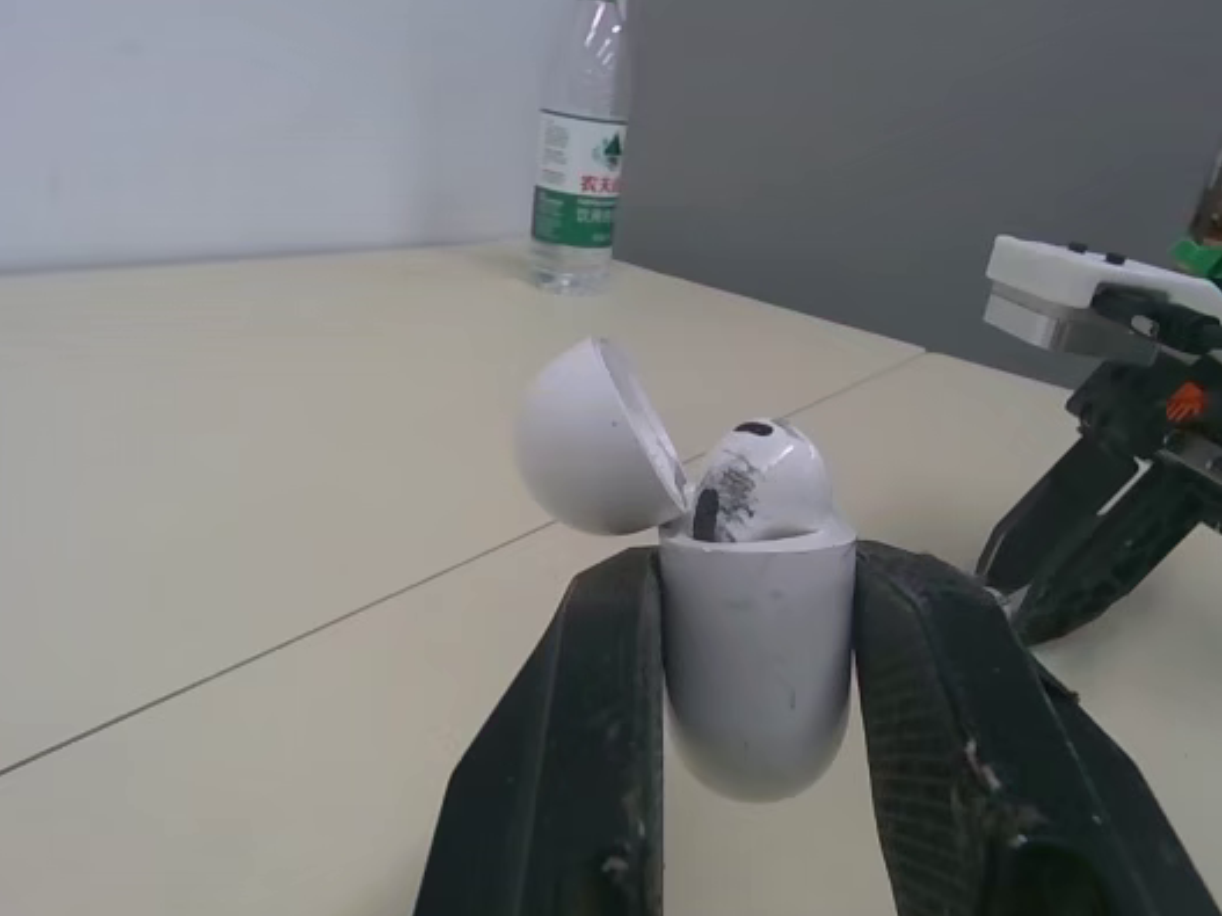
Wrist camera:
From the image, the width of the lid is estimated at 1.5 cm.
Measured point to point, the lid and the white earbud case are 2.6 cm apart.
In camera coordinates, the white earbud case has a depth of 8.7 cm.
